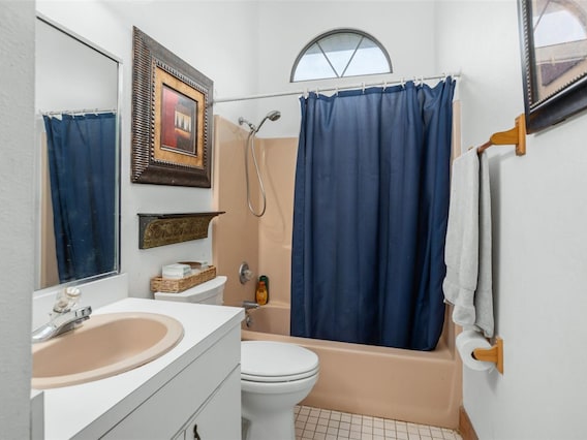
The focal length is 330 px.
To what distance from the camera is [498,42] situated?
3.80 ft

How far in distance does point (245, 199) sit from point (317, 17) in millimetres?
1602

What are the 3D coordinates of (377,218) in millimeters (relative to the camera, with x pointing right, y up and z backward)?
(499, 10, -1953)

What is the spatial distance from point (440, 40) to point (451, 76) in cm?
63

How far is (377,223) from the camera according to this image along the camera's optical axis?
1958 mm

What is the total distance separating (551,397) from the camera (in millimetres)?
824

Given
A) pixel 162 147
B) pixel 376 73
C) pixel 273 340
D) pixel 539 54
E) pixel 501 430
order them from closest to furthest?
pixel 539 54
pixel 501 430
pixel 162 147
pixel 273 340
pixel 376 73

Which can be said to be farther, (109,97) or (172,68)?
(172,68)

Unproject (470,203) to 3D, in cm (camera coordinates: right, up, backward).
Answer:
(65, 6, -120)

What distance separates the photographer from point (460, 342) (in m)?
1.23

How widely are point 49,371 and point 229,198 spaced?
144 cm

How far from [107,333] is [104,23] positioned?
110cm

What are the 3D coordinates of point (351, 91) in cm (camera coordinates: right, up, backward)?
(36, 79, -203)

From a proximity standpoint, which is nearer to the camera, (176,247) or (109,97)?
(109,97)

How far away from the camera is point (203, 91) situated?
185cm

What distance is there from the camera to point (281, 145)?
2676 millimetres

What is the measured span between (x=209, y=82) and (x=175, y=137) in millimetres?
517

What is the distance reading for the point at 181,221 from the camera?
1.62m

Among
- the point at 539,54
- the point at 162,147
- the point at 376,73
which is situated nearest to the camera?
the point at 539,54

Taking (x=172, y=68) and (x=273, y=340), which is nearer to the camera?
(x=172, y=68)

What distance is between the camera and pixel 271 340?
6.35 feet

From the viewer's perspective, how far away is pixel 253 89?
8.85 feet

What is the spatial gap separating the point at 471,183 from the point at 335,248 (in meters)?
0.96
